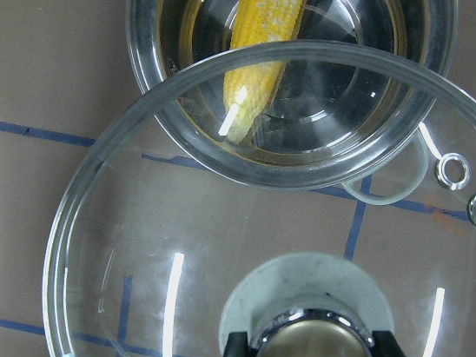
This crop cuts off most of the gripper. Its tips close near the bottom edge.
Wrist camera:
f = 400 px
Sideways and up-down adjustment to point the claw at the corn, in inches? A rough figure will do. -> Left by 1 in; up by 7 in.
How close are the fingertips to the lid at pixel (157, 238), distance-wise, in inches? A rough figure will do. -> Roughly 13 in.
Looking down the gripper's axis, how far ahead of the tips is the corn, in inches? A rough figure will do. -> Roughly 7 in.
